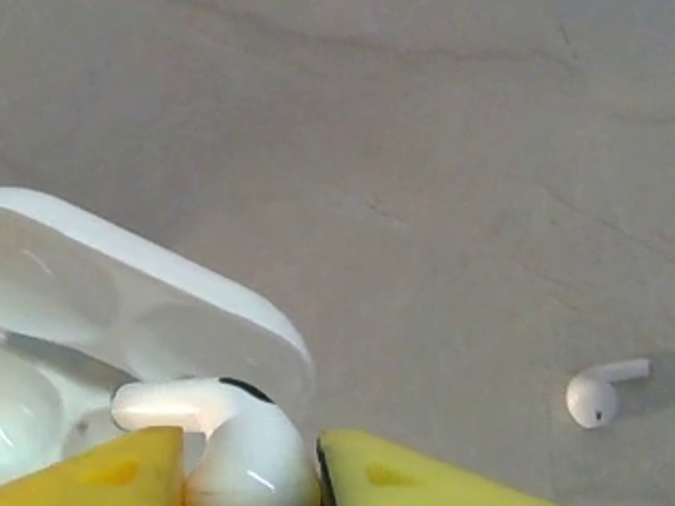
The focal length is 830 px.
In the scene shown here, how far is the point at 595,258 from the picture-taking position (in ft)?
1.029

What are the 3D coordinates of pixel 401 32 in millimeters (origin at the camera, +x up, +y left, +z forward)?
(94, -27, 351)

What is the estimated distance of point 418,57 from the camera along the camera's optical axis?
346mm

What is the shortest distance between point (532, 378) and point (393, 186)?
8.5 centimetres

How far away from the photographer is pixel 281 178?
322mm

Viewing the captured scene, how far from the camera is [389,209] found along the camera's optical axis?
1.044 ft

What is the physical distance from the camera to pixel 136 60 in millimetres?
341

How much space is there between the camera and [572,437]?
0.289 meters

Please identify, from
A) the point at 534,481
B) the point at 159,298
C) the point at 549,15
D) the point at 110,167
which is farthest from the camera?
the point at 549,15

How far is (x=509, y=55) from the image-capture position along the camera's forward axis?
347 millimetres

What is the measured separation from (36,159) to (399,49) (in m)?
0.157

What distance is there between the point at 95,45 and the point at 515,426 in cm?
22.5

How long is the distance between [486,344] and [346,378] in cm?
5.0

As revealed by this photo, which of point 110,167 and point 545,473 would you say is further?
point 110,167

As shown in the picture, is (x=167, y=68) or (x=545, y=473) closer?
(x=545, y=473)

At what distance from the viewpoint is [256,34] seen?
13.71 inches

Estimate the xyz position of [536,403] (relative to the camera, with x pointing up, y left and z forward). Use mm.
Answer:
(-49, -65, 293)
